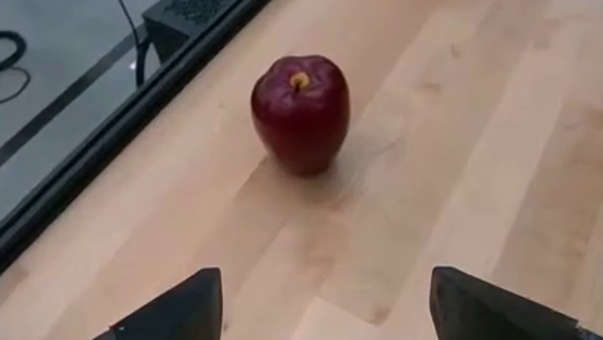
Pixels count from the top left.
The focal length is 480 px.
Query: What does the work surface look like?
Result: It is a light wooden tabletop with visible planks and a black edge or frame along one side.
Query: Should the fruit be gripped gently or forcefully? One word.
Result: Gently
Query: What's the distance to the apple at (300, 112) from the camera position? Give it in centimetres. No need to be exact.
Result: 32 centimeters.
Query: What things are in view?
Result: Red apple, wooden table, black gripper fingers, black cable, dark boxy device
